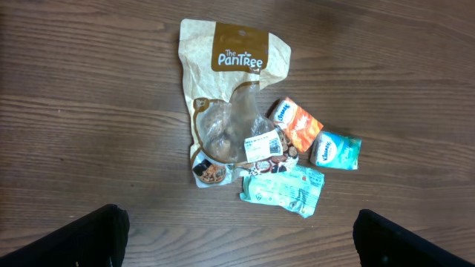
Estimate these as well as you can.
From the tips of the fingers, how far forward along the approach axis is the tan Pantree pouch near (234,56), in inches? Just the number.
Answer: 8.9
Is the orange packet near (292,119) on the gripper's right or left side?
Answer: right
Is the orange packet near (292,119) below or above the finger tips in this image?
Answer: Above.
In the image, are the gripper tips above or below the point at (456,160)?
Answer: Below.
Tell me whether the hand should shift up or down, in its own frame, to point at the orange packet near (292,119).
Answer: down
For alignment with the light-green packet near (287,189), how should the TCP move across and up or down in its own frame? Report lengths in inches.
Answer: 2.8 right, 5.9 down
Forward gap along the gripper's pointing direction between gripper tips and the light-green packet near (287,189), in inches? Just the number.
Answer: 8.0
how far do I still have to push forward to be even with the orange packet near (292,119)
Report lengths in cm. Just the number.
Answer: 25.1
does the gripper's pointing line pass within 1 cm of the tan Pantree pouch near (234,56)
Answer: No.
